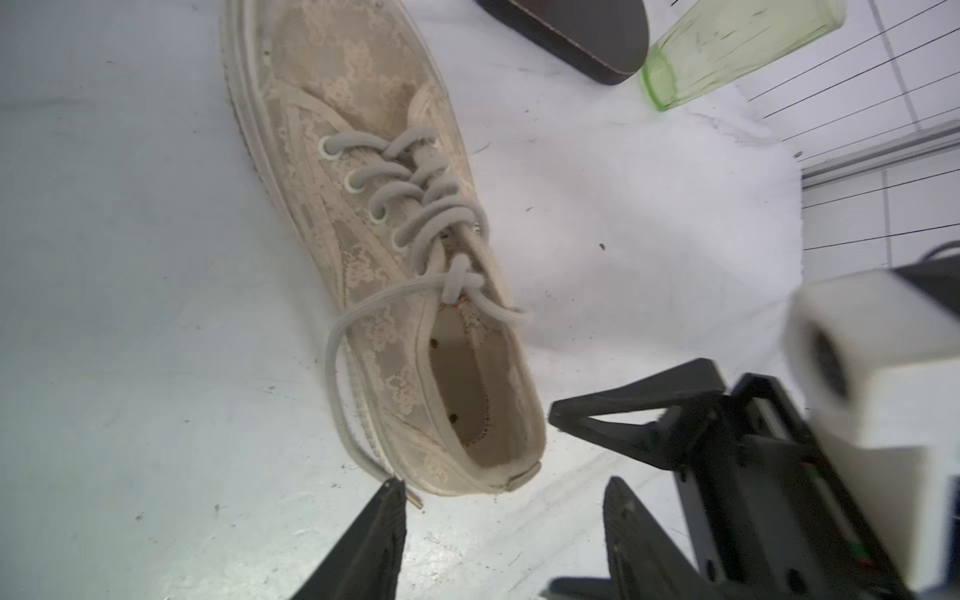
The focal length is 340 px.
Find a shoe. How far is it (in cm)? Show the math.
Pixel: (395, 249)
Edges: (314, 262), (482, 209)
Size in pixels = sqrt((482 - 314)**2 + (262 - 209)**2) = 176 px
Actual size ~ 7.6 cm
Distance from the camera = focal length * actual size / size in pixels = 340 * 7.6 / 176 = 14.7 cm
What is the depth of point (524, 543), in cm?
23.2
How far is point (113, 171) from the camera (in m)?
0.133
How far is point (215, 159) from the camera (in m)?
0.152
